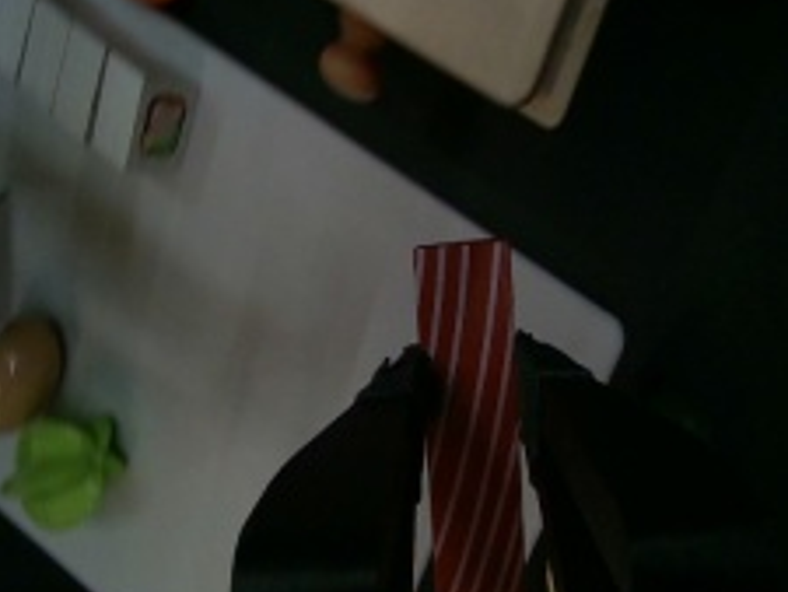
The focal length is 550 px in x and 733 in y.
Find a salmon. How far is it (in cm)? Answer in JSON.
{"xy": [471, 506], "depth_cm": 13.3}
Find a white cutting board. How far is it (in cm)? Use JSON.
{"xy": [243, 243], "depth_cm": 27.2}
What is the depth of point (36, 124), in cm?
30.4
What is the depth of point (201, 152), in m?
0.273
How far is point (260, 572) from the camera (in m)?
0.071
